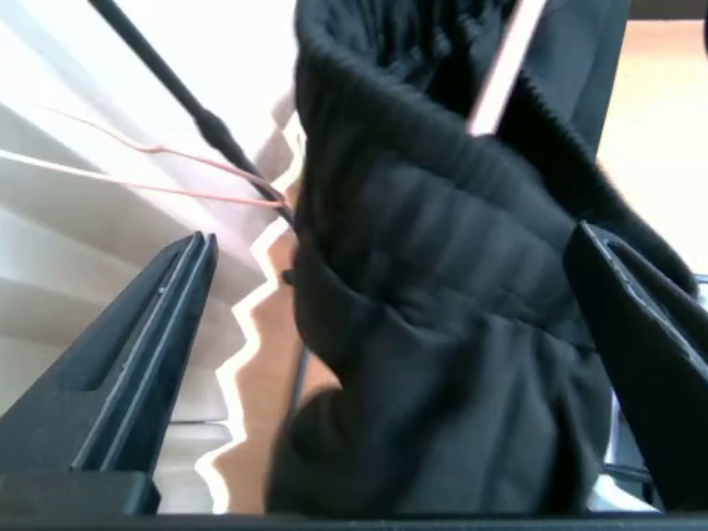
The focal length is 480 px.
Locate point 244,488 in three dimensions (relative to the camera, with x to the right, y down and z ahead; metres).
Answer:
(-0.303, 0.616, 1.324)

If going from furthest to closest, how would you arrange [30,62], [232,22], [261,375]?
[261,375] > [232,22] > [30,62]

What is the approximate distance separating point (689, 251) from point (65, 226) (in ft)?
4.667

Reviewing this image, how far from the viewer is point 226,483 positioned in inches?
52.84

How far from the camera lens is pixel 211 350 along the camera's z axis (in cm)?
126.3

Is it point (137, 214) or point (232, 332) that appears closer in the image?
point (137, 214)

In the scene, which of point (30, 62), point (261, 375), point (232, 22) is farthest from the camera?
point (261, 375)

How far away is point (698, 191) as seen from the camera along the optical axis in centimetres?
128.4

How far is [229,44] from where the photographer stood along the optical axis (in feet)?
3.838

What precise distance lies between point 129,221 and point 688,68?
1.568 m

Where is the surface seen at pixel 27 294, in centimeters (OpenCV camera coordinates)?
(-48.7, 4.3, 71.4)

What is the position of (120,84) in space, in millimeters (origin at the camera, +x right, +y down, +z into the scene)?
(-427, -330, 875)

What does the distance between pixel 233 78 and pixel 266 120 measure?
0.707 ft

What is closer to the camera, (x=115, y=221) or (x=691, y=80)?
(x=115, y=221)

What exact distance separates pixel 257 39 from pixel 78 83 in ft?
1.986

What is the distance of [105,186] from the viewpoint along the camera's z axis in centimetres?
86.7

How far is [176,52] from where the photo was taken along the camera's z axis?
98.0 centimetres

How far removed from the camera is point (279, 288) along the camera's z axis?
1.479m

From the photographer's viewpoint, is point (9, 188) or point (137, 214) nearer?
point (9, 188)

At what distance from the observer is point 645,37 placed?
4.798 feet

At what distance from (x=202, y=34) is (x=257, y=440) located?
104.8cm

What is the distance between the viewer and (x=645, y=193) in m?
1.319

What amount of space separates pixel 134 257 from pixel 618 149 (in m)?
1.311
